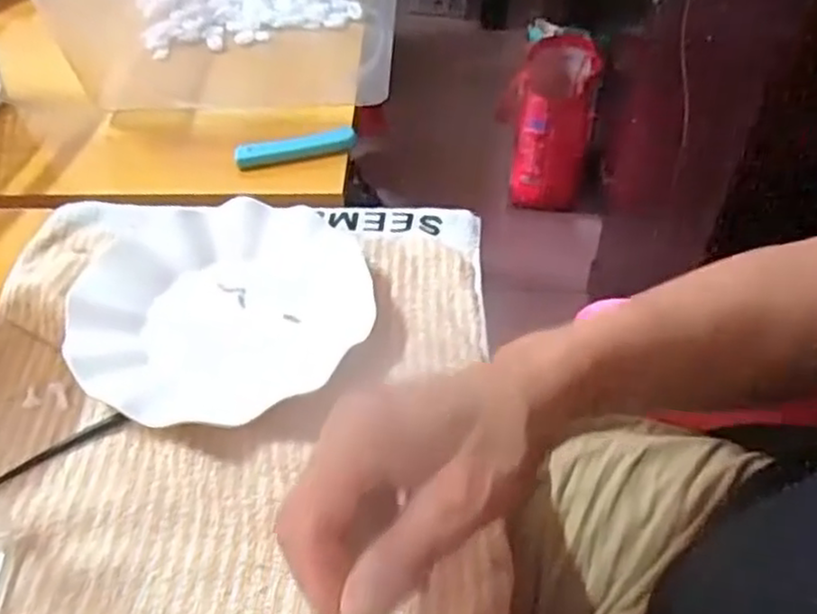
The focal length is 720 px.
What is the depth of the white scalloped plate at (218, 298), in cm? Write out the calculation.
Opposite edges: (65, 312), (375, 312)
Physical size ≈ 19.9 cm
Size in the image = 375 − 65 = 310 px
Distance from the camera = focal length × physical size ÷ size in the image = 720 × 19.9 ÷ 310 = 46.2 cm
